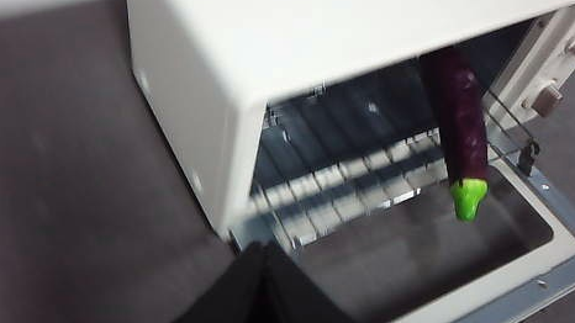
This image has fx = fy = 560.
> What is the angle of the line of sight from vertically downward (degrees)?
Approx. 37°
